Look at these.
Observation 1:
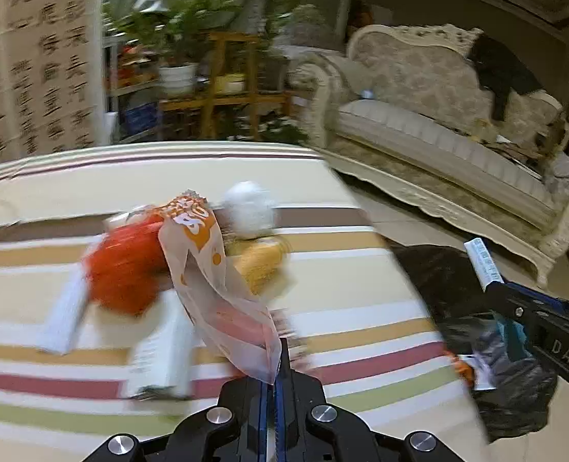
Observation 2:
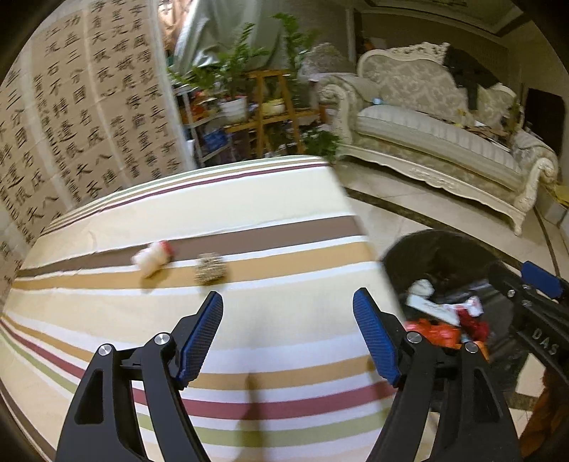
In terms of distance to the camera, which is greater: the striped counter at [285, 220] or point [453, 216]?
That's point [453, 216].

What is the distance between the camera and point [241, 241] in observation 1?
Its depth is about 24.5cm.

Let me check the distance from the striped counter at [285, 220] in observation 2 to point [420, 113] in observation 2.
About 166.7cm, straight-line.

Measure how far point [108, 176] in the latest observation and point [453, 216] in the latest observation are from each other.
Looks like 188.7cm.

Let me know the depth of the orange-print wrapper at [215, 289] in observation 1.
Approximately 9.9cm.

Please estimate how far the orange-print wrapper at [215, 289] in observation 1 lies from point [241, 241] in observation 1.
That's roughly 14.7cm.

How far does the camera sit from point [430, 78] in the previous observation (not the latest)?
It's about 174.1cm away.

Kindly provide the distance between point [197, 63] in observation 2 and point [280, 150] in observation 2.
77.6cm

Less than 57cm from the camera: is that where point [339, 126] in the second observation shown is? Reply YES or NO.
NO

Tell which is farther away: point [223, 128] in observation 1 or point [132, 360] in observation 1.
Probably point [223, 128] in observation 1.

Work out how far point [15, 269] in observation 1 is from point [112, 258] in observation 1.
Looks like 12.1cm.

